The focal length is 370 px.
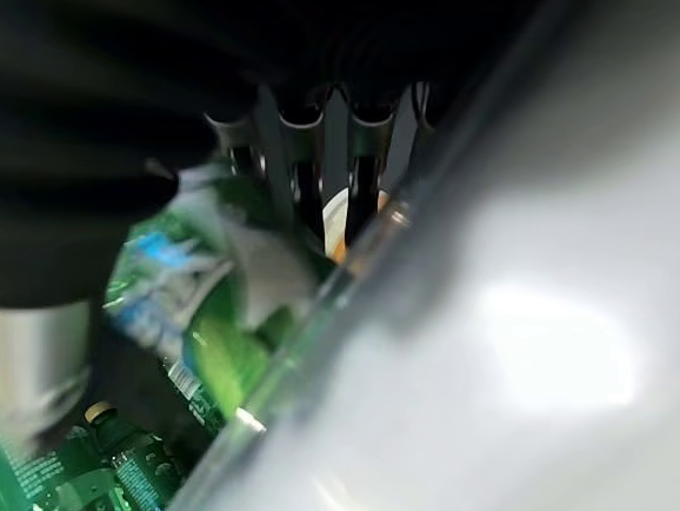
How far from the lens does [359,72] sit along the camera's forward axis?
0.072 meters

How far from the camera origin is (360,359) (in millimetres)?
114

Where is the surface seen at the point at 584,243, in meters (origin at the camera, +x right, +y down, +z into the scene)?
(0.062, -0.003, 0.097)

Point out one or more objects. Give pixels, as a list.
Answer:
- green can (208,287)

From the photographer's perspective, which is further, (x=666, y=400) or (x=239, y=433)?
(x=239, y=433)

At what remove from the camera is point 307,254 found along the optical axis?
113 mm

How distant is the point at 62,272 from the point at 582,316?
0.389 feet

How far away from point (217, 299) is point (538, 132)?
10.4cm

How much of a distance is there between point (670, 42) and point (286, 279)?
11.5 centimetres

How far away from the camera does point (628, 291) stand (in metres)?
0.093

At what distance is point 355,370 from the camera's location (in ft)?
0.373

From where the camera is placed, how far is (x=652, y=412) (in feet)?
0.293

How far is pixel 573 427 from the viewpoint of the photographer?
0.095 metres

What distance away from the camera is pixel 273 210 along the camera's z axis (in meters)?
0.120

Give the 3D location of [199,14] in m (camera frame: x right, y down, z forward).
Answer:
(-0.018, -0.031, 0.049)

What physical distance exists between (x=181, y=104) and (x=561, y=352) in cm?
10.2
